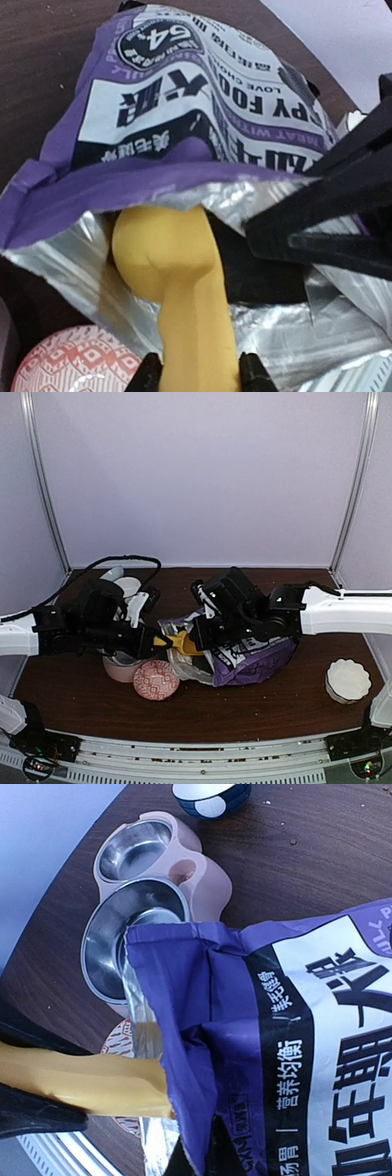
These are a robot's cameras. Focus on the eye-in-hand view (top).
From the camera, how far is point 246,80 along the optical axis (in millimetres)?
214

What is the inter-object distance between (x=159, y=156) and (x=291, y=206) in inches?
2.26

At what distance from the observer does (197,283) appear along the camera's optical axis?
104 millimetres

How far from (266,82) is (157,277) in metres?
0.165

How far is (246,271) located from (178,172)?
0.072m

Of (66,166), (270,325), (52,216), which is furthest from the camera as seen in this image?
(270,325)

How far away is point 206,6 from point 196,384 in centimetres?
58.1

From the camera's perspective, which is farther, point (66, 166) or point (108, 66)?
point (108, 66)

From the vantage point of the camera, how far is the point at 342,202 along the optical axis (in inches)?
3.75

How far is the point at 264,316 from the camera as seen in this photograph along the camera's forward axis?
16.0 centimetres

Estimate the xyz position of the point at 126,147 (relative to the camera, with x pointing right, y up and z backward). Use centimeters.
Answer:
(-3.1, 2.2, -14.1)

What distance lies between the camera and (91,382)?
0.583 ft

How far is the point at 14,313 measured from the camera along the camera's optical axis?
8.33 inches

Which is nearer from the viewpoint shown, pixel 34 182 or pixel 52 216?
pixel 52 216

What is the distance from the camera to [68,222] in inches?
3.46

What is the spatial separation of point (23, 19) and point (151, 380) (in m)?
0.430

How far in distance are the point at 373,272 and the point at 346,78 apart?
63.7 centimetres

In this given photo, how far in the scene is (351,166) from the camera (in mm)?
98

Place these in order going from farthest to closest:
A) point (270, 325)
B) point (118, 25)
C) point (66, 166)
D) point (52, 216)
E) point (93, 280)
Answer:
point (118, 25), point (270, 325), point (66, 166), point (93, 280), point (52, 216)

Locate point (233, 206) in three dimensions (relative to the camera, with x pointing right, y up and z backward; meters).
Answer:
(0.013, -0.004, -0.112)

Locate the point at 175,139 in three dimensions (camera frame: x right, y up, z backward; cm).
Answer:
(-0.9, 2.3, -12.9)

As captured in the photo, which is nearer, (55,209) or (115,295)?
(55,209)

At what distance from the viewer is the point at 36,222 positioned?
91 mm
